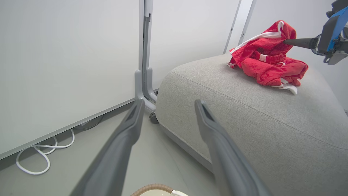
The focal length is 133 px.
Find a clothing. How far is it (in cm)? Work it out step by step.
Position in the image: (268, 60)
Endpoints: (248, 39), (305, 72)
Apparent span = √((305 - 248)² + (72 - 39)²) = 66 px
True span ≈ 18.8 cm
Depth = focal length × true span / apparent span = 133 × 18.8 / 66 = 37.9 cm
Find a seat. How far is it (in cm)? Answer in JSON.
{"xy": [244, 122], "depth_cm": 32.2}
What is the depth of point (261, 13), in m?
1.131
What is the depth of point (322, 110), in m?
0.304
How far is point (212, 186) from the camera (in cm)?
47.6
